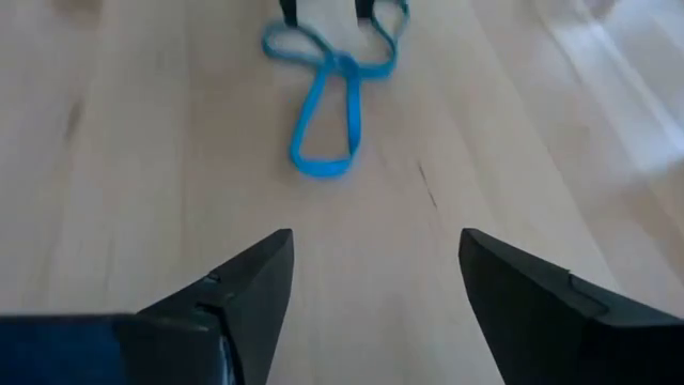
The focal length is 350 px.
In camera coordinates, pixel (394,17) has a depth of 23 centimetres.
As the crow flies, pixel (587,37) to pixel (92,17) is 32 centimetres.
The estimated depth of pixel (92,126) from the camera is 17 centimetres.
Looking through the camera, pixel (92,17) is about 20 centimetres away.
